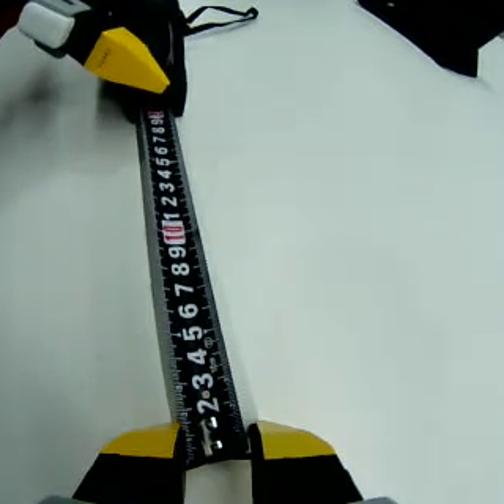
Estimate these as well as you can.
Question: Would the black tape measure at (x=192, y=352) go between two walls 12 mm apart? Answer yes or no.
Answer: No

Question: From this vantage point, how far off is the black tape measure at (x=192, y=352), in millimeters?
Answer: 127

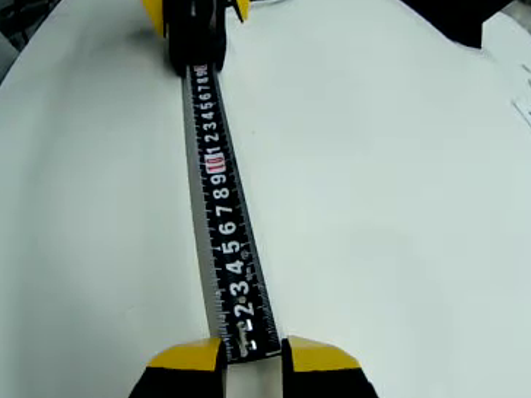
Question: Would the tape measure at (x=231, y=270) go between two walls 52 mm apart? Answer yes or no.
Answer: Yes

Question: From this vantage point, how far off is the tape measure at (x=231, y=270), in millimeters?
Answer: 135

